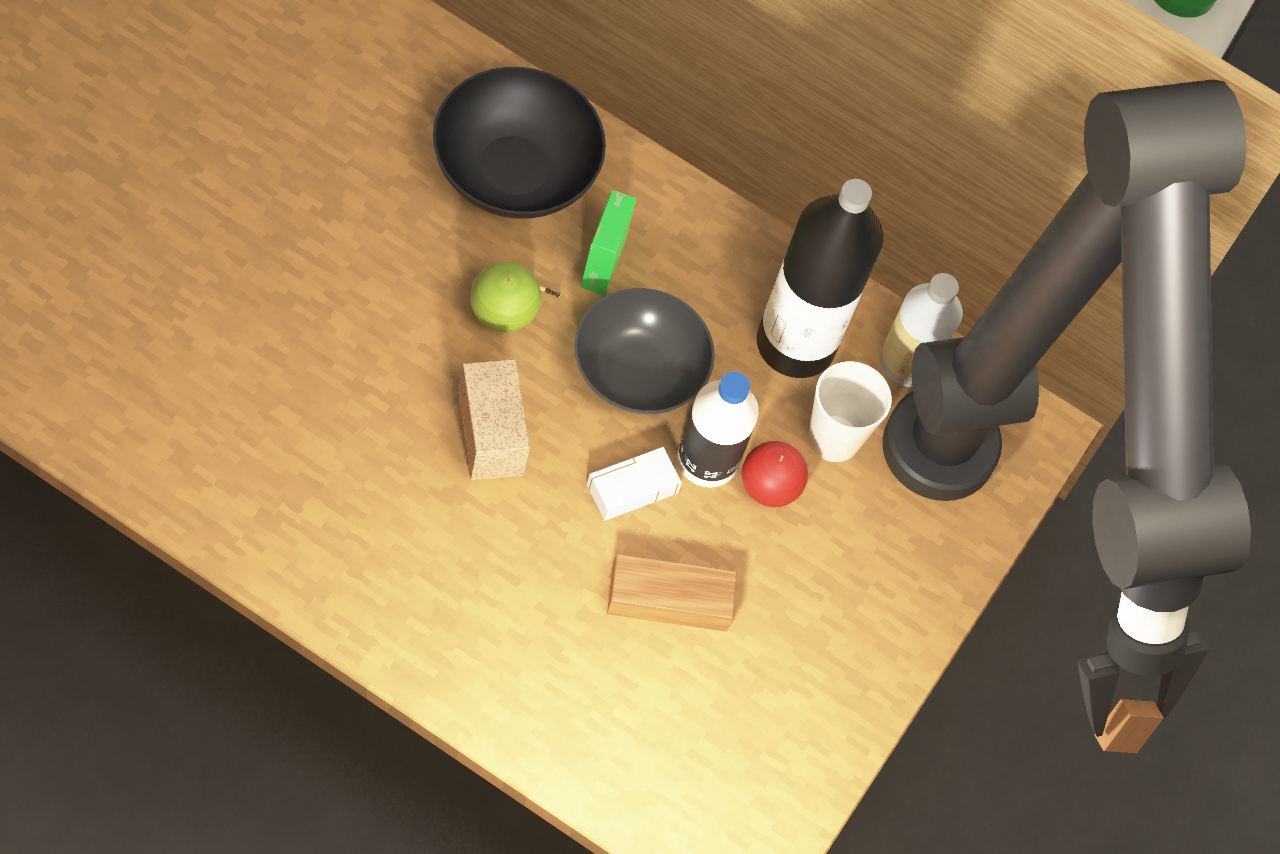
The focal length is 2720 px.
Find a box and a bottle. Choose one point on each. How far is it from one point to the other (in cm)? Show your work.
Box: at (493, 419), depth: about 276.6 cm
Bottle: at (718, 431), depth: about 273.3 cm
Difference in the image plane: about 22.8 cm
Depth difference = 276.6 - 273.3 = 3.3 cm
Distance = sqrt(difference in the image plane^2 + depth difference^2) = sqrt(22.8^2 + 3.3^2) = 23.0 cm
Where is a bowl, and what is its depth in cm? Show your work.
Location: (644, 351)
Edges: (596, 302), (691, 398)
Span in the image = sqrt((691 - 596)^2 + (398 - 302)^2) = 135 px
Real span: about 14.3 cm
Distance from the camera = focal length * real span / span in the image = 2720 * 14.3 / 135 = 288.1 cm
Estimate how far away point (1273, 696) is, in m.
3.65
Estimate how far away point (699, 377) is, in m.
2.87
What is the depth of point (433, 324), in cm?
288.2
